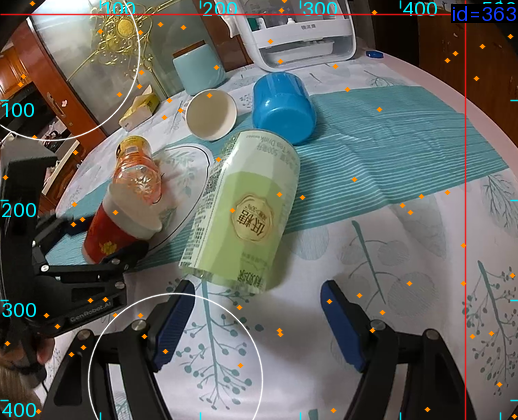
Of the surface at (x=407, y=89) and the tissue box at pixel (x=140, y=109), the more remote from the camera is the tissue box at pixel (x=140, y=109).
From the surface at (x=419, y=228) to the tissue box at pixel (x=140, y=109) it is 64.3 cm.
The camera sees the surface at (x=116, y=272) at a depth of 12.7 cm.
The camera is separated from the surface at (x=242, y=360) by 11.2 cm.
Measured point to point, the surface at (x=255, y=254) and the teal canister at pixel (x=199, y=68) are 48.6 cm apart.
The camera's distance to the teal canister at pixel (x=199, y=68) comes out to 40.0 cm.
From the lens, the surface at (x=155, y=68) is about 51.0 cm away.
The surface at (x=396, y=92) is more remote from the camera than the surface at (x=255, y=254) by 13.7 cm.
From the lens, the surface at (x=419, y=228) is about 12.7 cm away.
